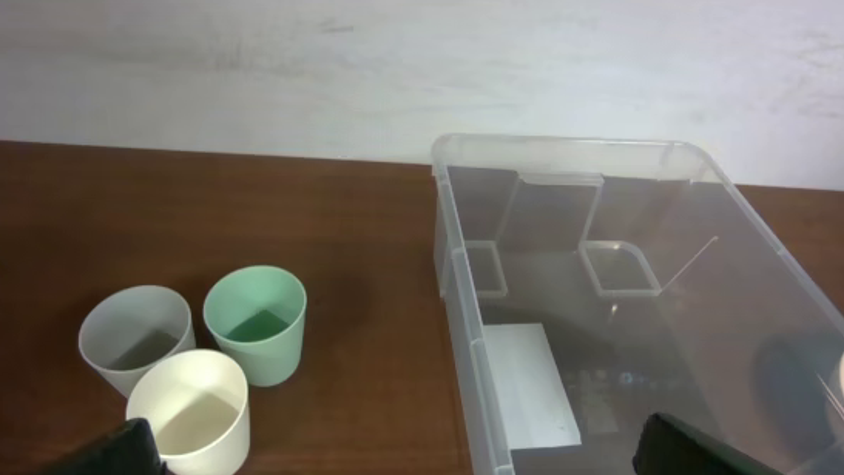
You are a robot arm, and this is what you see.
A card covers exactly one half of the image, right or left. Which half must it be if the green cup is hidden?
left

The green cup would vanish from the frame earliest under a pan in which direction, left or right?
right

